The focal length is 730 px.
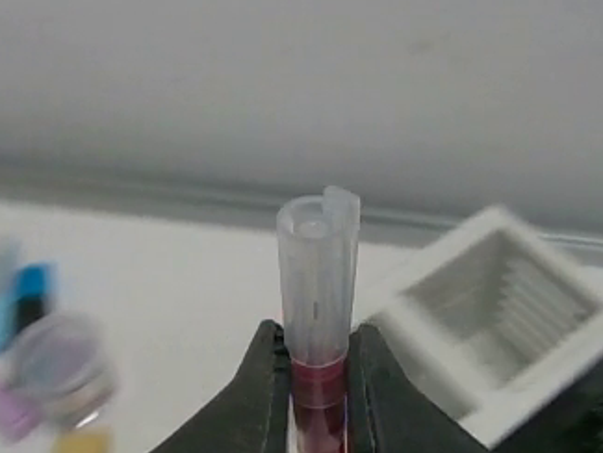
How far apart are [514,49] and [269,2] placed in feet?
0.59

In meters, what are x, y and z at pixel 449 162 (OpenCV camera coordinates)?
(0.123, -0.053, 0.599)

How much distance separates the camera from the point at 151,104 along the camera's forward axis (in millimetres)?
645

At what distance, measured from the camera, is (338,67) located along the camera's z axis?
0.56 metres

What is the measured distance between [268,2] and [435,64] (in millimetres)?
132

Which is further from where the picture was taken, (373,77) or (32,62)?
(32,62)

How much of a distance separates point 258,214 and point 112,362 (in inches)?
7.45

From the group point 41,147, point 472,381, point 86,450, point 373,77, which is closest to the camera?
point 472,381

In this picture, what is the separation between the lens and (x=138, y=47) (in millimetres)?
603

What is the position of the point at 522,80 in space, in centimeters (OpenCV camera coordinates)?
(16.2, -10.7, 53.0)

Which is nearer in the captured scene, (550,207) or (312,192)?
(550,207)

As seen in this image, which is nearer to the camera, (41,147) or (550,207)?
(550,207)

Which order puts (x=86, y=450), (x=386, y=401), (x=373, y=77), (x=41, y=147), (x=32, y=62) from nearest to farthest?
(x=386, y=401), (x=86, y=450), (x=373, y=77), (x=32, y=62), (x=41, y=147)

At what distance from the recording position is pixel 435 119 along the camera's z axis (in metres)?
0.57

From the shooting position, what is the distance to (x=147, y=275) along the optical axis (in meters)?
0.59

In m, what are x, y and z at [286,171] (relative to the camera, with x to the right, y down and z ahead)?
(-0.013, -0.049, 0.658)

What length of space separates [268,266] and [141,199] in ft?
0.56

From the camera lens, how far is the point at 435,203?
24.98 inches

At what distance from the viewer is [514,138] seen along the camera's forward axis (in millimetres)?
566

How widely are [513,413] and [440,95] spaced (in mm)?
292

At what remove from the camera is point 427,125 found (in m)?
0.58

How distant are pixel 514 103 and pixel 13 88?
0.44 meters

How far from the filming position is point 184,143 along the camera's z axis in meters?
0.67
